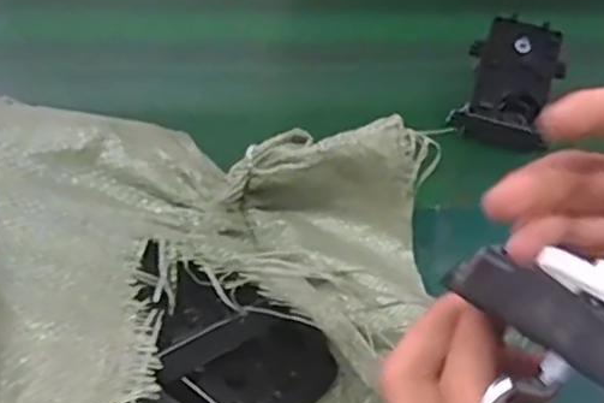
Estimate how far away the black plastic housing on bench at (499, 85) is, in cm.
60.1
